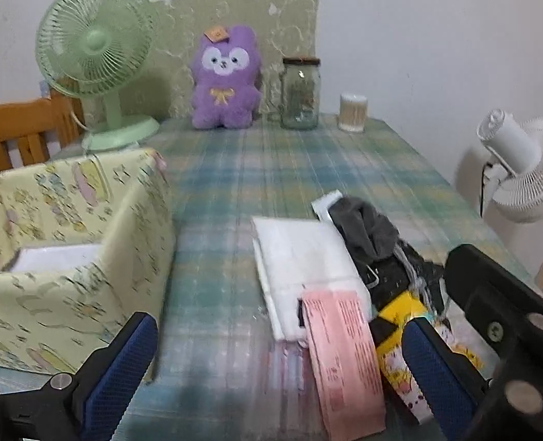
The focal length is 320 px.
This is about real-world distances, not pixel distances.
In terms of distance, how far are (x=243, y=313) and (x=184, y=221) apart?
146mm

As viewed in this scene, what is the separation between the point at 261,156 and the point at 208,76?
22.2 centimetres

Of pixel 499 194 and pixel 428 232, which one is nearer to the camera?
pixel 428 232

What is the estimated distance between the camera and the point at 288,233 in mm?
217

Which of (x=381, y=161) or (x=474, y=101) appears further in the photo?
(x=474, y=101)

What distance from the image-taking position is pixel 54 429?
47 mm

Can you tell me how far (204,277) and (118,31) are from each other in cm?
44.0

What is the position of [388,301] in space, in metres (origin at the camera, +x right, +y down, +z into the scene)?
(0.084, 0.058, 0.211)

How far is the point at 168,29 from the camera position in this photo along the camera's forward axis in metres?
0.576

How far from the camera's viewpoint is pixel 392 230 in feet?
0.767

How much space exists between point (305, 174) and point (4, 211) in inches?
14.85

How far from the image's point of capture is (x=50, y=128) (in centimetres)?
63.9

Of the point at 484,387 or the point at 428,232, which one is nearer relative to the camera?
the point at 484,387

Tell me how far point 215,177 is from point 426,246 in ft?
0.913

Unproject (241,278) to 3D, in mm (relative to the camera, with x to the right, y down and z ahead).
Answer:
(-25, 49, 264)

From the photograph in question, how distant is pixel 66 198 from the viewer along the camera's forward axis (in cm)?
25.4

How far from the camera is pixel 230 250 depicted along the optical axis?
294mm

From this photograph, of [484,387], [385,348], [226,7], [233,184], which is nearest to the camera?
[484,387]

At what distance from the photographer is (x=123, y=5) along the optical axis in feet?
1.297

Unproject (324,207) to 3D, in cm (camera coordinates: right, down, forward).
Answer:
(5.6, -1.4, 33.0)

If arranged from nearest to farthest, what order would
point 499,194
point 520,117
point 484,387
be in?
point 484,387 < point 499,194 < point 520,117

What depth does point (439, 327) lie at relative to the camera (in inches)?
6.44

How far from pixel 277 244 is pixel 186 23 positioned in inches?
23.75
